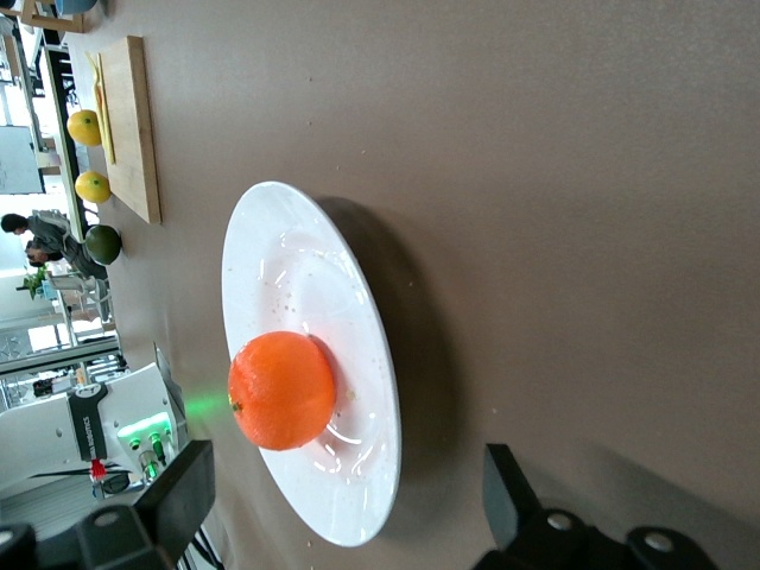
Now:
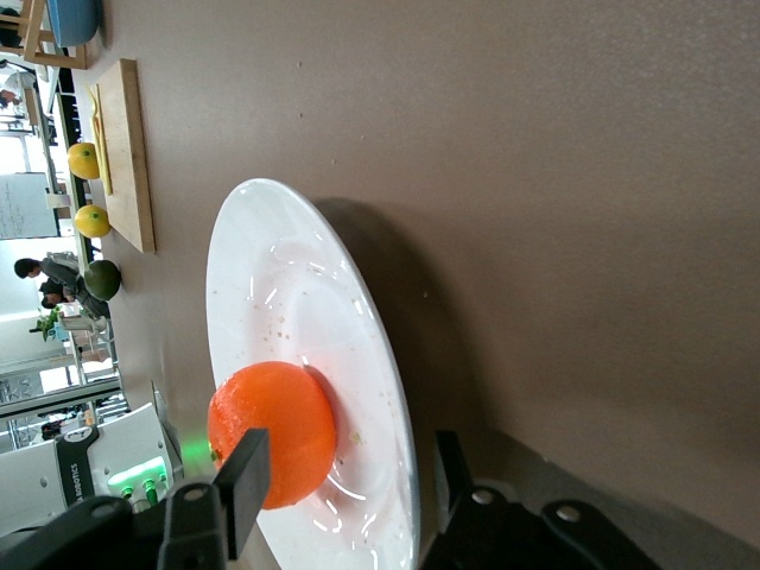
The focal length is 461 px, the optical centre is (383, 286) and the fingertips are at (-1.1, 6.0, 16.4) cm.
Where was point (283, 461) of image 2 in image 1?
[292, 412]
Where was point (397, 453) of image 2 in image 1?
[385, 407]
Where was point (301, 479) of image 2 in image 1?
[306, 426]
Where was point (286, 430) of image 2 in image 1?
[295, 388]
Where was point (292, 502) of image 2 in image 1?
[299, 445]
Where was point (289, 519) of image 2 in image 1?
[294, 460]
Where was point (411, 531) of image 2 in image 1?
[394, 468]
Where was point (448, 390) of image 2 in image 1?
[426, 359]
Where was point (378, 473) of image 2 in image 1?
[368, 423]
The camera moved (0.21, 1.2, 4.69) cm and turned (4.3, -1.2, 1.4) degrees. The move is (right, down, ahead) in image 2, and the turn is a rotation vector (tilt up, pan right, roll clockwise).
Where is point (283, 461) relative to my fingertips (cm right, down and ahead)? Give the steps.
In image 1: (292, 412)
Lens distortion: small
Corrected for the turn = (292, 412) rotated by (-4.3, 1.2, -1.4) degrees = (304, 452)
Parallax in x = 304 - 283 = 21 px
Pixels from centre = 304 - 383 = -79 px
Depth = (focal length * move right - pixels from centre * move ahead) / parallax = (461 * 0.21 - (-79) * 4.69) / 21 = (96.81 - (-370.51)) / 21 = 467.32 / 21 = 22.3 cm
Right of the camera = (x - centre x) * depth / focal length = (283 - 383) * 22.3 / 461 = -4.8 cm
Down from the camera = (y - centre y) * depth / focal length = (461 - 286) * 22.3 / 461 = 8.5 cm
Offset = (right, down, depth) - fingertips = (-4.8, 8.5, 22.3) - (-1.1, 6.0, 16.4) = (-3.7, 2.5, 5.9) cm
If I closed now, would that point be between the fingertips? no
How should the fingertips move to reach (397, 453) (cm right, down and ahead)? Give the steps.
In image 1: (385, 407)
Lens distortion: small, but there's too little parallax to triangulate reliably
Depth by eye: about 15.6 cm
Right of the camera = (x - centre x) * depth / focal length = (397 - 383) * 15.6 / 461 = 0.5 cm
Down from the camera = (y - centre y) * depth / focal length = (453 - 286) * 15.6 / 461 = 5.7 cm
Offset = (right, down, depth) - fingertips = (0.5, 5.7, 15.6) - (-1.1, 6.0, 16.4) = (1.6, -0.3, -0.8) cm
If I closed now, would that point be between the fingertips? yes
